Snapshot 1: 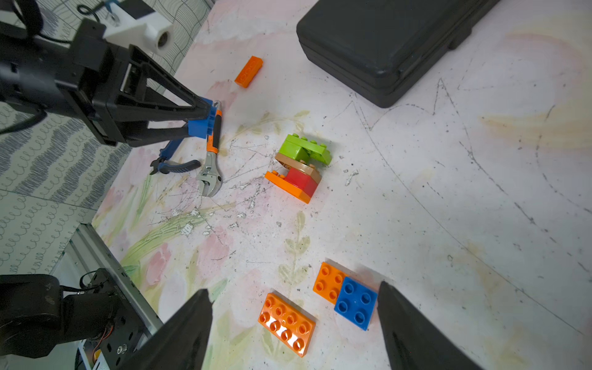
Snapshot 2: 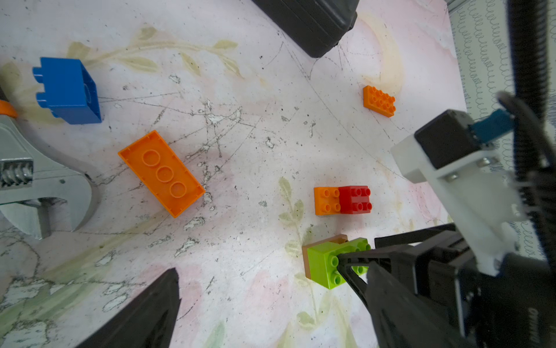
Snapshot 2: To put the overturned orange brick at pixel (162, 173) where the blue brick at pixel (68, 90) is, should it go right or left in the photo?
left
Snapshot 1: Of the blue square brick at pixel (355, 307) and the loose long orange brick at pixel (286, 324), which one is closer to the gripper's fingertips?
the blue square brick
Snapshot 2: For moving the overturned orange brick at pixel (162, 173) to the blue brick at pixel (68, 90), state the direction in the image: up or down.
up
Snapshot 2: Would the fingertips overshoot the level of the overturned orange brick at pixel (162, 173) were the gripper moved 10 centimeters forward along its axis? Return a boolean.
true
